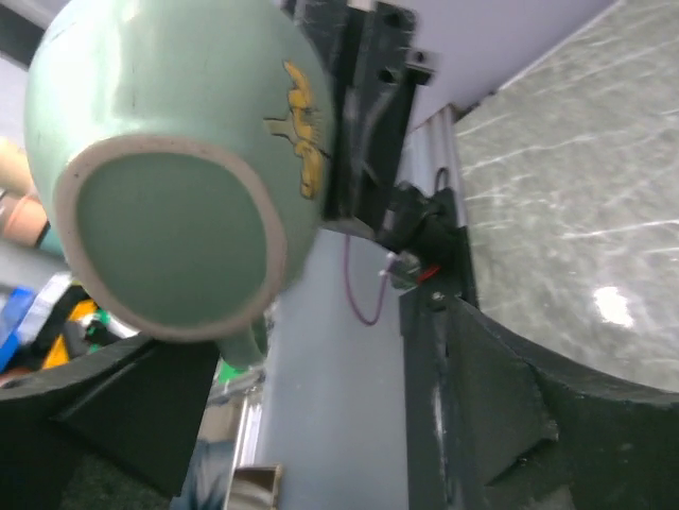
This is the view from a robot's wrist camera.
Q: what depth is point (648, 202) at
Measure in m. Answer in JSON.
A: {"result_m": 0.413}
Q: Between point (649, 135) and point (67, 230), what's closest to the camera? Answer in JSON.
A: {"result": "point (67, 230)"}
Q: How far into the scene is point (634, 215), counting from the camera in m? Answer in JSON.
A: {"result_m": 0.418}
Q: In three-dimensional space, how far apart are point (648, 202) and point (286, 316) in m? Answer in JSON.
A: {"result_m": 0.679}
